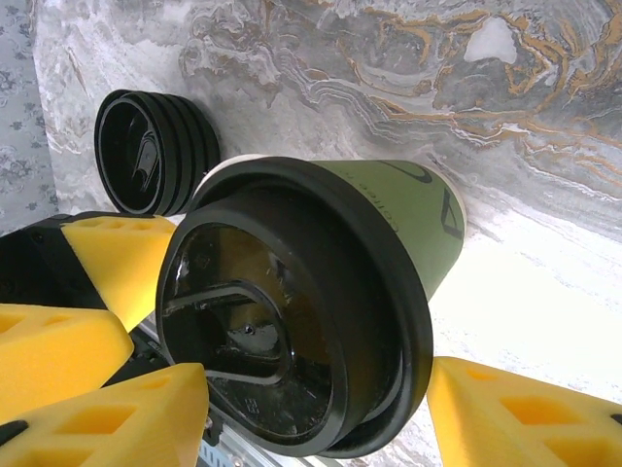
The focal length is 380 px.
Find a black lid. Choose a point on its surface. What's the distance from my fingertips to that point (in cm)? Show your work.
Where the fingertips would meet: at (316, 377), depth ≈ 9.3 cm
Black lid: at (143, 172), depth ≈ 28.1 cm
Ahead = object depth - fingertip depth = 28.1 - 9.3 = 18.8 cm
Right of the fingertips ≈ -12.7 cm
Down from the fingertips ≈ -8.1 cm
Distance = sqrt(ahead^2 + right^2 + down^2) = sqrt(18.8^2 + (-12.7)^2 + (-8.1)^2) = 24.1 cm
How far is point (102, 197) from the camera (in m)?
0.43
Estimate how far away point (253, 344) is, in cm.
11.0
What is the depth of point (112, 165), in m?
0.29
